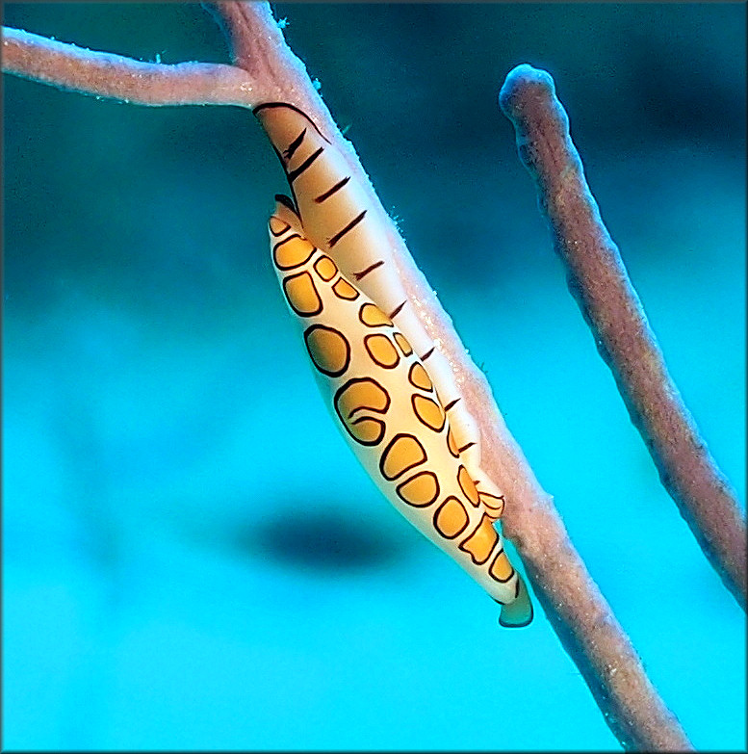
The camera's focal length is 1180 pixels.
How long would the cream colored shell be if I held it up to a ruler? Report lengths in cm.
close to 2.6 cm
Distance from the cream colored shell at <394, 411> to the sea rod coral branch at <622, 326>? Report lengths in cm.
approx 1.4 cm
